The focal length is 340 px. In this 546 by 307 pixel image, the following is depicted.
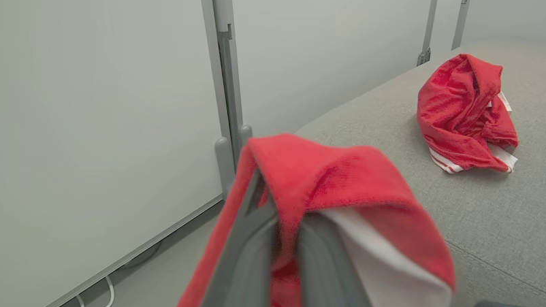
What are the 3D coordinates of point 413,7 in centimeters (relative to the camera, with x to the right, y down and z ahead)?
(54.1, -56.0, 121.9)

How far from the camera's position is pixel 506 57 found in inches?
32.83

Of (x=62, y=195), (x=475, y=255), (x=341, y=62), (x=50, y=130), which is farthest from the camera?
(x=341, y=62)

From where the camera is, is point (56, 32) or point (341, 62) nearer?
point (56, 32)

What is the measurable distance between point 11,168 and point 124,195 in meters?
0.203

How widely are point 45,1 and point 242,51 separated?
0.395 meters

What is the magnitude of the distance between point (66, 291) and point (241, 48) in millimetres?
623

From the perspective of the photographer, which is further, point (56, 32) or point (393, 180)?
point (56, 32)

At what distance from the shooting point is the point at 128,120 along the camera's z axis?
0.643 meters

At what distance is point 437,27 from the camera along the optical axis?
1.306 meters

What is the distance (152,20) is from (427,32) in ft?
3.874

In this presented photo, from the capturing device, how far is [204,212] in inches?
37.83

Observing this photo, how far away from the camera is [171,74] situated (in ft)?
2.209

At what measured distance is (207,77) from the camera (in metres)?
0.737

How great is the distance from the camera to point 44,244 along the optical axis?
612 mm

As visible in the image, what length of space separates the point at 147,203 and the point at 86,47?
34.4 cm

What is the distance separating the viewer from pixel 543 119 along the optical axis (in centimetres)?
54.3

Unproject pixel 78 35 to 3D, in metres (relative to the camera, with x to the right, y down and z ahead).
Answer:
(-0.310, -0.189, 0.533)

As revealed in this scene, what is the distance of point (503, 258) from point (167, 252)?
0.726m

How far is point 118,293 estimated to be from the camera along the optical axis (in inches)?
29.84

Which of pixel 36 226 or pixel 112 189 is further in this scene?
pixel 112 189

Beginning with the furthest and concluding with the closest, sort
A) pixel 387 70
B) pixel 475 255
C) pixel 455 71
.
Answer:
pixel 387 70 → pixel 455 71 → pixel 475 255

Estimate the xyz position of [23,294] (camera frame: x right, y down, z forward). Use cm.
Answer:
(-44.9, 25.4, 61.3)
